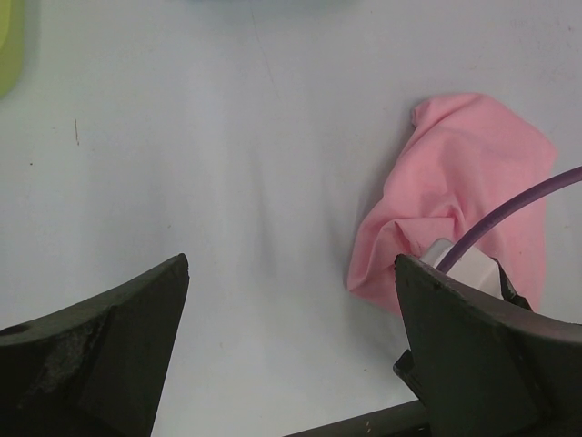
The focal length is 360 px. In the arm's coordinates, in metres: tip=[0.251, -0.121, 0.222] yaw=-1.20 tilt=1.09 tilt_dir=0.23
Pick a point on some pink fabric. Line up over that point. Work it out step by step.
Pink fabric: pixel (471, 155)
Where the gripper would land: (235, 279)
Gap right in the image ≈ 0.272 m
Gap up in the image ≈ 0.144 m
Image right, in the arm's axes = (cos(yaw), sin(yaw)) = (cos(-1.20), sin(-1.20)) = (0.362, -0.932)
Image up, in the arm's axes = (-sin(yaw), cos(yaw)) = (0.932, 0.362)
Move = gap right × image right + gap up × image up = 0.272 × (0.362, -0.932) + 0.144 × (0.932, 0.362) = (0.233, -0.201) m
Target = tip + move = (0.251, -0.121) + (0.233, -0.201) = (0.484, -0.322) m
Distance to move = √(0.233² + (-0.201)²) = 0.308 m
Lined up to begin with (within 0.02 m)? 0.308 ≥ 0.02, so no
